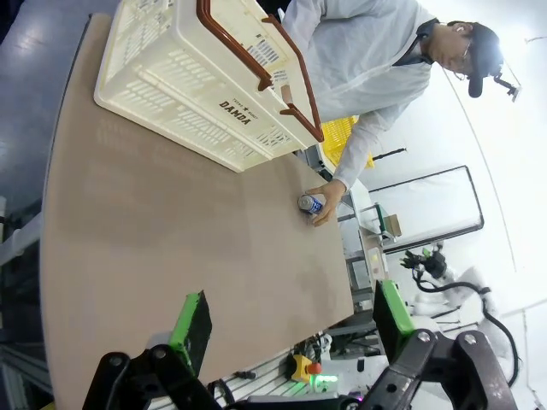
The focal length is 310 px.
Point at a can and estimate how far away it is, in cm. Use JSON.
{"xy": [308, 204], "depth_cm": 95.7}
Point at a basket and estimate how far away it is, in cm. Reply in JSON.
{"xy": [208, 73], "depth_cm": 36.5}
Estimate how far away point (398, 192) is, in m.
3.67
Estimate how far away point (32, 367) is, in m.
0.79
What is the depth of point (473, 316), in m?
2.53
